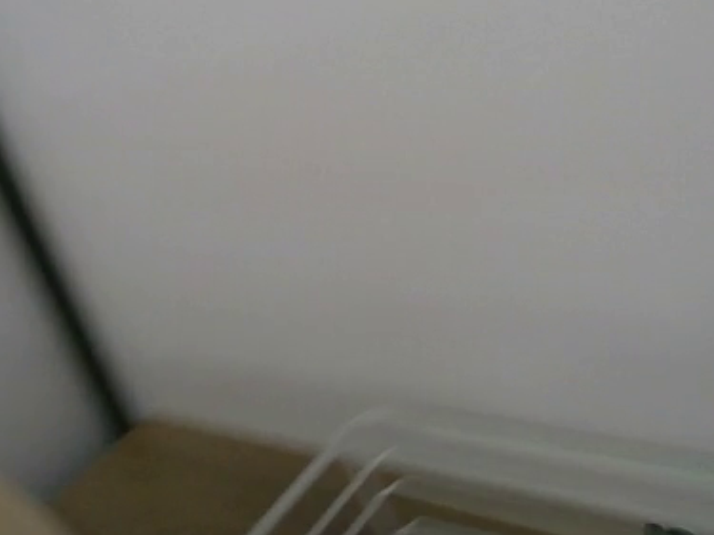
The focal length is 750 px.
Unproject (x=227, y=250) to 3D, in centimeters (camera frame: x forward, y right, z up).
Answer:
(69.8, -12.3, 1.6)

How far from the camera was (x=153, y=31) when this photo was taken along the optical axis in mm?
592

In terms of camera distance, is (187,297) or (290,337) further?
(187,297)

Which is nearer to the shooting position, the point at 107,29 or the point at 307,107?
the point at 307,107

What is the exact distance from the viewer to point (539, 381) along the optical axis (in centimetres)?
58.0

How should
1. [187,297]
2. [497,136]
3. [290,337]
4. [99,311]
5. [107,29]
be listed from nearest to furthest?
[497,136], [107,29], [290,337], [187,297], [99,311]

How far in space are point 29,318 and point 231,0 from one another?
0.488 metres

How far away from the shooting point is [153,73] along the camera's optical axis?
24.45 inches

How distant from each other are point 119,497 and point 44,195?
1.155ft

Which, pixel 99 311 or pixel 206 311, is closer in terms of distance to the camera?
pixel 206 311

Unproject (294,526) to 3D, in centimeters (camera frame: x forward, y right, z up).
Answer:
(64.2, -5.6, -22.8)

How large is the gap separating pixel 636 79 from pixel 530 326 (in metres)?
0.198

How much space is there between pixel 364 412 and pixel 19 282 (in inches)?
16.84

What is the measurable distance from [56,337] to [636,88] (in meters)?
0.700

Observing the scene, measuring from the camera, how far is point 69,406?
0.878 metres

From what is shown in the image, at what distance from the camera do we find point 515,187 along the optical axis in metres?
0.498

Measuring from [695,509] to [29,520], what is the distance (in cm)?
46.7

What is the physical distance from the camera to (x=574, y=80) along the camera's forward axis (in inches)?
17.30

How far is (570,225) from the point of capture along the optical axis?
0.492m

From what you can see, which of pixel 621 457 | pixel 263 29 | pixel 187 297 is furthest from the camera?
pixel 187 297

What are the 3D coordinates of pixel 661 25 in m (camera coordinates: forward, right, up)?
(0.400, 0.153, 0.122)

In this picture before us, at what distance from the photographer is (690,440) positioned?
53.5 centimetres

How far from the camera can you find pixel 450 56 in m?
0.471
